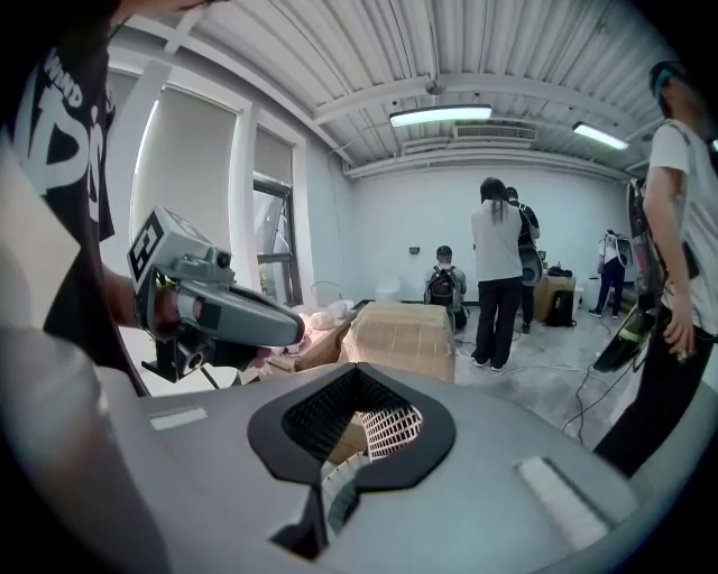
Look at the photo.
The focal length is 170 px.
Q1. In this image, which is closer: point (323, 339) or point (415, 218)?
A1. Point (323, 339), by the look of it.

Q2. Estimate, in the real 3D scene, the distance from point (443, 158) to point (322, 128).
A2. It comes to 1.74 meters.

Q3. How far does point (489, 264) lie from the point of view of this shot?
A3. I'd estimate 1.04 meters.

Q4. Find the distance between point (279, 205) and point (434, 148).
A4. Close to 2.35 meters.

Q5. Hey, which is nearer the camera, point (322, 128) or point (443, 158)?
A5. Point (322, 128) is the nearer one.

Q6. Give me the depth of point (434, 148).
A6. Close to 2.01 meters.

Q7. how far is point (415, 218) from point (489, 264) in real life
A7. Around 1.90 meters.

Q8. depth of point (279, 205)
A8. Looks like 1.89 meters.

